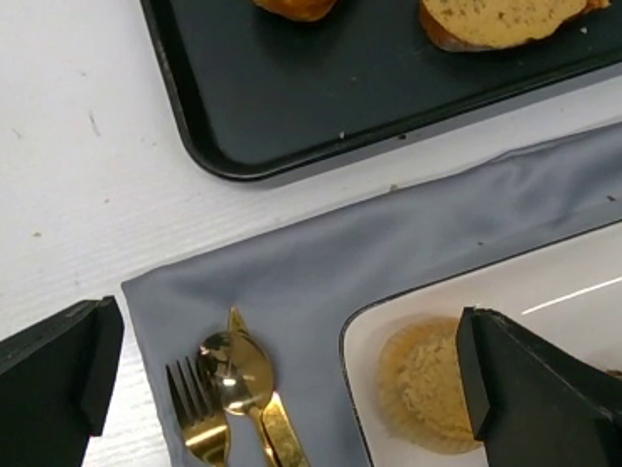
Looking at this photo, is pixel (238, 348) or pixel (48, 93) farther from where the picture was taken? Pixel (48, 93)
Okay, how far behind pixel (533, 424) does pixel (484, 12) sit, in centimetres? 25.9 cm
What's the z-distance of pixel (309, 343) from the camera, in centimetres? 35.4 cm
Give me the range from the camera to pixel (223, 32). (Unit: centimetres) 39.7 cm
